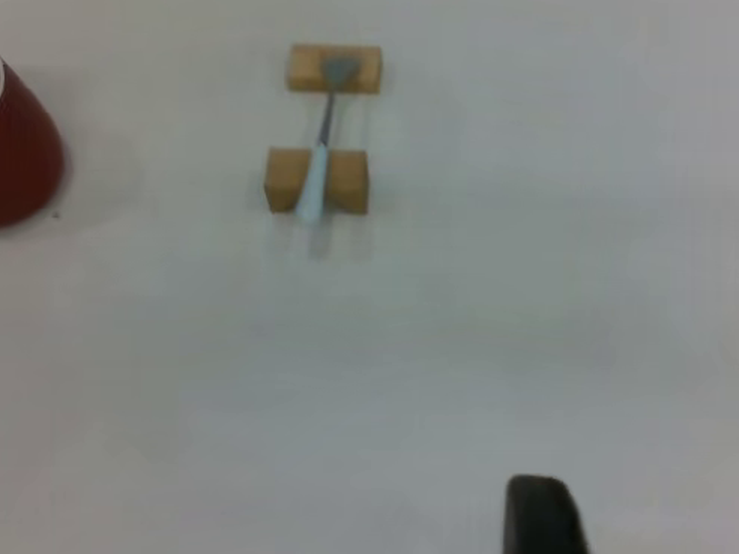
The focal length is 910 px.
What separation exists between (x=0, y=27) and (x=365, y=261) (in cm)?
33.3

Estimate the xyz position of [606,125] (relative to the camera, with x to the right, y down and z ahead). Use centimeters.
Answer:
(15.3, -9.8, 59.6)

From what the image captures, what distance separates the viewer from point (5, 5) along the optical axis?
67.7 centimetres

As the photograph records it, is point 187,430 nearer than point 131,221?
Yes

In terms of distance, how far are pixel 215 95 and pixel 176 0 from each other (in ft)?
0.313

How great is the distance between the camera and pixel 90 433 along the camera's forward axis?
51.4cm

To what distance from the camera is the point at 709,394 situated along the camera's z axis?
19.88 inches

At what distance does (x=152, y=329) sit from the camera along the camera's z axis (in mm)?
543

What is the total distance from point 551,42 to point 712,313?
0.726 ft

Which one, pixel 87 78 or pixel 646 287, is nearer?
pixel 646 287

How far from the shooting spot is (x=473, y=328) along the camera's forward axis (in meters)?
0.532

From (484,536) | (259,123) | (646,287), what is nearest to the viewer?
(484,536)

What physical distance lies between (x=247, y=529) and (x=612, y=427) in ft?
0.670

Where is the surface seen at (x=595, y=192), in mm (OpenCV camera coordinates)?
(141, -52, 572)

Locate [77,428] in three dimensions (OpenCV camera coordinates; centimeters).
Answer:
(-16.5, 8.6, 51.6)

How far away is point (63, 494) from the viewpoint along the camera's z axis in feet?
1.635

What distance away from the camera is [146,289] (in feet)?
1.827

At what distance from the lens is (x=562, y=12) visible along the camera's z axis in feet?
2.116

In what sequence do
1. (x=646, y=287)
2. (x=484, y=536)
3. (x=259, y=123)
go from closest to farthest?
(x=484, y=536) < (x=646, y=287) < (x=259, y=123)

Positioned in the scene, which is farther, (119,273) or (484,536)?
(119,273)

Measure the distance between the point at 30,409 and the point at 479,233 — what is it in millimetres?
283

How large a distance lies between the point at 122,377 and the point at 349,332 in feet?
0.439

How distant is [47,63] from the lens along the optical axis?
64.7cm
